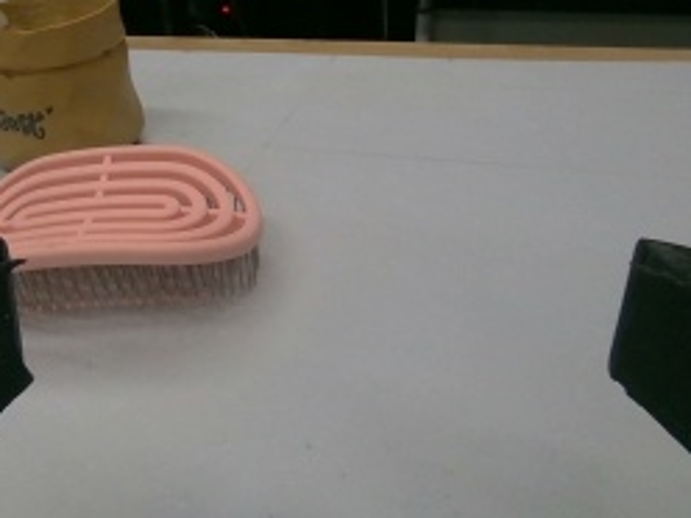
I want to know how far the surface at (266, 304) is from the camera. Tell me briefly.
21.5 cm.
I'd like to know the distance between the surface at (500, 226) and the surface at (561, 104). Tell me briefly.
Looks like 13.2 cm.
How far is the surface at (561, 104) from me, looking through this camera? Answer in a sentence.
Its depth is about 34.7 cm.
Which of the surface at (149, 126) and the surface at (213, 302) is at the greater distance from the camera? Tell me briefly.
Farther: the surface at (149, 126)
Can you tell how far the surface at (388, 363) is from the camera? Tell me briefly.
19.2 cm from the camera.
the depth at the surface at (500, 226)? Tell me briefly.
Close to 25.2 cm.
